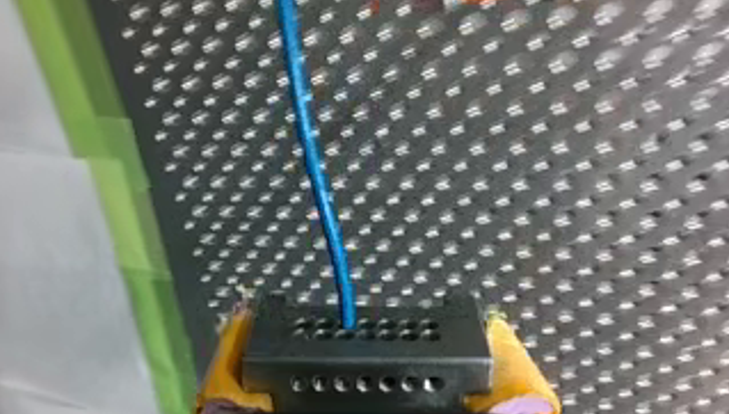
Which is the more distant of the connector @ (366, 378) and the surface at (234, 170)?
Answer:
The surface at (234, 170).
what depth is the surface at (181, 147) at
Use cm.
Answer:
Approx. 42 centimetres.
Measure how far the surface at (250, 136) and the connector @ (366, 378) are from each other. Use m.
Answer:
Approx. 0.30 metres.
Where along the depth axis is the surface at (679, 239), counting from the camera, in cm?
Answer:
Approx. 34 centimetres.
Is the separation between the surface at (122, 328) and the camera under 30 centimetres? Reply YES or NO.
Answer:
NO.
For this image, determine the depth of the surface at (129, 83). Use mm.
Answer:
Approx. 403 millimetres.
